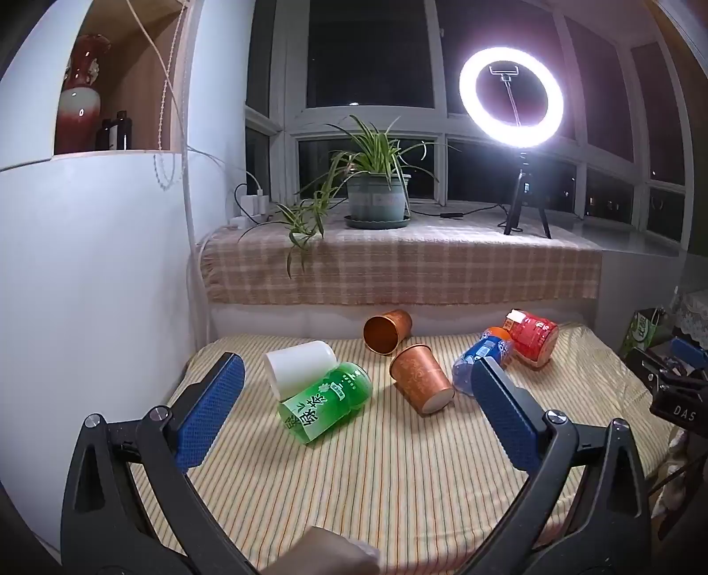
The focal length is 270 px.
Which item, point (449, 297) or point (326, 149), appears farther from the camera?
point (326, 149)

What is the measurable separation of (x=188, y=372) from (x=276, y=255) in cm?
28.2

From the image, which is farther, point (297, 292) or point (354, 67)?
point (354, 67)

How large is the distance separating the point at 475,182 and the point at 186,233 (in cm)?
121.5

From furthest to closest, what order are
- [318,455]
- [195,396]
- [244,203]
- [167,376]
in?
[244,203], [167,376], [318,455], [195,396]

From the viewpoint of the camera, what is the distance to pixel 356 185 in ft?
1.83

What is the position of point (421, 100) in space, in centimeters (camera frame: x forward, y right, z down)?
(102.7, 30.3, -82.5)

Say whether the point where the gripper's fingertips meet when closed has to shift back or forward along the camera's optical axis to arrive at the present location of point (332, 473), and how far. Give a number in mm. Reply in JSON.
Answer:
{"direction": "forward", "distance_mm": 121}

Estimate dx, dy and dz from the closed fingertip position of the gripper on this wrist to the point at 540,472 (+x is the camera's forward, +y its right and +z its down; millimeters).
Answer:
(-88, 46, 13)

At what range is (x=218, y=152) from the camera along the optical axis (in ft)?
1.84

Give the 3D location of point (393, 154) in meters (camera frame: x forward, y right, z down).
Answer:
(0.539, 0.083, -0.270)

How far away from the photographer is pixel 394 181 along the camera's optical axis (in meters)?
0.54

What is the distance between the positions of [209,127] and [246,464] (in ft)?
2.18

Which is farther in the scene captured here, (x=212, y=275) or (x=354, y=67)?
(x=354, y=67)

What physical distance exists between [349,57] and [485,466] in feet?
4.82

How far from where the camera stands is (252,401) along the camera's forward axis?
35.9 centimetres

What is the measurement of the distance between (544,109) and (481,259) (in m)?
0.42

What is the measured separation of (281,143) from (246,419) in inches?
43.78

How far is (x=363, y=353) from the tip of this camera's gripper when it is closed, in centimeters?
36.7

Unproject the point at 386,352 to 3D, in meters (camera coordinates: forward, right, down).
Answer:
(0.474, 0.056, 0.130)

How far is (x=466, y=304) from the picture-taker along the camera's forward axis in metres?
0.52

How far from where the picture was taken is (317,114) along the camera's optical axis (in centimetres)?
105.1

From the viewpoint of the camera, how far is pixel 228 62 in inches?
19.66

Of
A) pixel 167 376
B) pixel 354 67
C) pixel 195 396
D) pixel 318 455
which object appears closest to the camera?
pixel 195 396

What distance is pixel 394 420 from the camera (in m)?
0.33

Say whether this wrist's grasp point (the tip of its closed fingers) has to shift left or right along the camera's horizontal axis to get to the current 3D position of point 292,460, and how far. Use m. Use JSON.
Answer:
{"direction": "left", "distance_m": 0.074}

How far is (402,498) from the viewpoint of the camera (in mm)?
217
